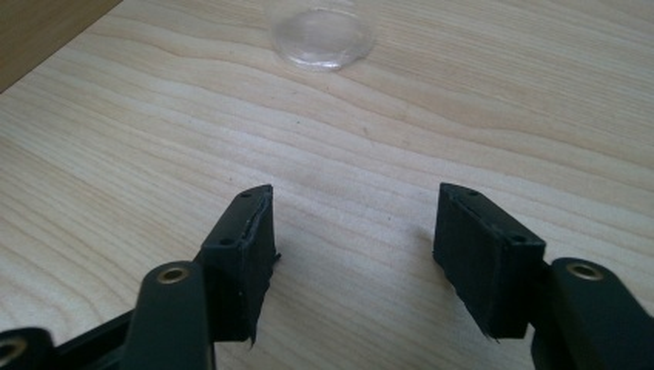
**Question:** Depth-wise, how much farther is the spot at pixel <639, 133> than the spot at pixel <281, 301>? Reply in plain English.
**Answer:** The spot at pixel <639, 133> is farther by 1.2 in.

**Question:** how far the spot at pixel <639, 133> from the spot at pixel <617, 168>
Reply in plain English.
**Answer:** Somewhere around 0.9 in.

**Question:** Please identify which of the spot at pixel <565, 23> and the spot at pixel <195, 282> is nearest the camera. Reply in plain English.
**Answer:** The spot at pixel <195, 282> is in front.

